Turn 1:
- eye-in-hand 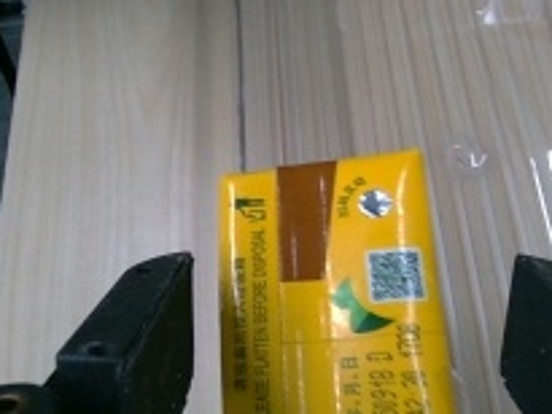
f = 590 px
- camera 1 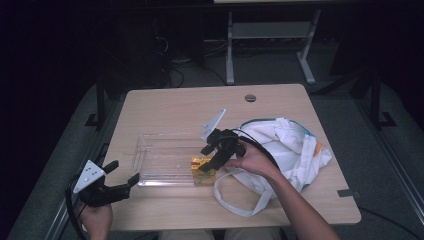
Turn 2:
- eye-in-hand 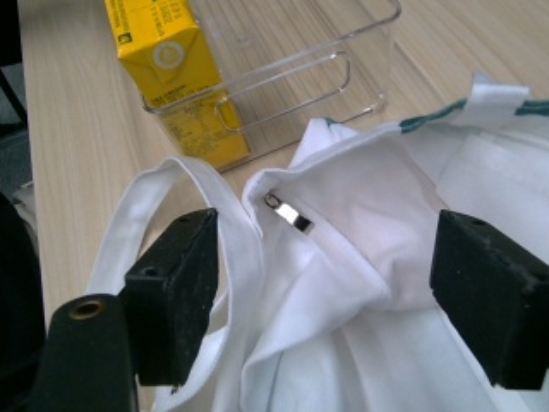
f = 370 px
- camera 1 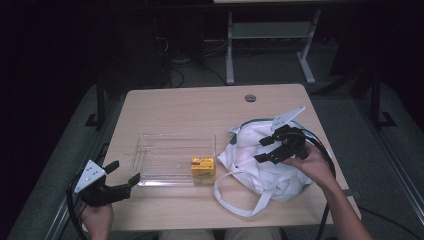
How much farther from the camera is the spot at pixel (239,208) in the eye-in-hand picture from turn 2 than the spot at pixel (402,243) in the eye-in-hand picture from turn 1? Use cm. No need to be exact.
9 cm
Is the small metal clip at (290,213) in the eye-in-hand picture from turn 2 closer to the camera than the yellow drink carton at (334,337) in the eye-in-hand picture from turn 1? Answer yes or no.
no
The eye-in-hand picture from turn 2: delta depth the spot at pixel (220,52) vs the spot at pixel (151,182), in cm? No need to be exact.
9 cm
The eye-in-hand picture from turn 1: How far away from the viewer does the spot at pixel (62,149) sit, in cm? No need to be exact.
27 cm
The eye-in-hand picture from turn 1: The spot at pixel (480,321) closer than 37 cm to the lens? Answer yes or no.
yes
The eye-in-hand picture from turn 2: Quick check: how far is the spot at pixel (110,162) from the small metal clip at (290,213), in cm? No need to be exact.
16 cm
